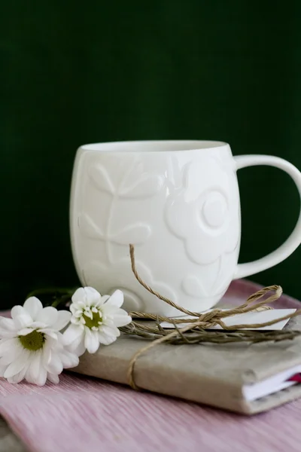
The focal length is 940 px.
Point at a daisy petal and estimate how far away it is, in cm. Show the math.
Location: (34, 368)
Edge pixels: (33, 383), (37, 352)
Apparent size = √((37 - 33)² + (383 - 352)²) = 31 px
True size ≈ 1.4 cm
Distance = focal length × true size / apparent size = 940 × 1.4 / 31 = 42.5 cm
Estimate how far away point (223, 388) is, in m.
0.394
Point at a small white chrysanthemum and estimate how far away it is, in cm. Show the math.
Location: (94, 320)
Edge pixels: (71, 350), (117, 290)
Apparent size = √((117 - 71)² + (350 - 290)²) = 76 px
True size ≈ 3.5 cm
Distance = focal length × true size / apparent size = 940 × 3.5 / 76 = 43.3 cm
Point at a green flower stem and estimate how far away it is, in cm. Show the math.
Location: (53, 295)
Edge pixels: (27, 295), (72, 294)
Apparent size = √((72 - 27)² + (295 - 294)²) = 45 px
True size ≈ 2.5 cm
Distance = focal length × true size / apparent size = 940 × 2.5 / 45 = 52.2 cm
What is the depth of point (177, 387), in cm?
41.0
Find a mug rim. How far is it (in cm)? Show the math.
Location: (154, 145)
Edge pixels: (79, 148), (228, 145)
Apparent size = √((228 - 79)² + (148 - 145)²) = 149 px
True size ≈ 8.4 cm
Distance = focal length × true size / apparent size = 940 × 8.4 / 149 = 53.0 cm
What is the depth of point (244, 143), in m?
0.648
